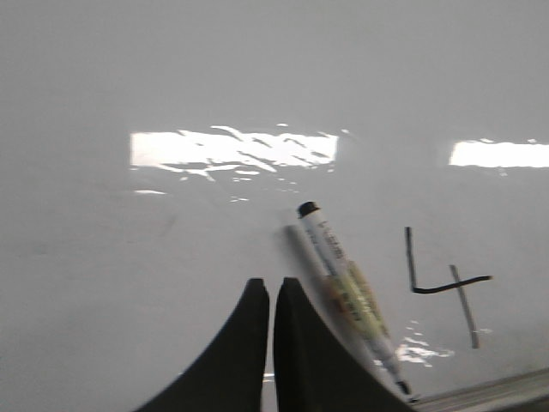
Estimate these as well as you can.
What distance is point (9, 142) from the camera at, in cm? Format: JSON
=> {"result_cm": 23.6}
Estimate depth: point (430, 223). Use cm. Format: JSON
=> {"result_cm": 33.1}
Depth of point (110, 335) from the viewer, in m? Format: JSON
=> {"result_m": 0.224}
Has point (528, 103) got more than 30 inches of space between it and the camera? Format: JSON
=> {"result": false}
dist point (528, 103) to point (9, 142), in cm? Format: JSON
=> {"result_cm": 44.7}
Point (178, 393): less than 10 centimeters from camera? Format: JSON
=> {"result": true}
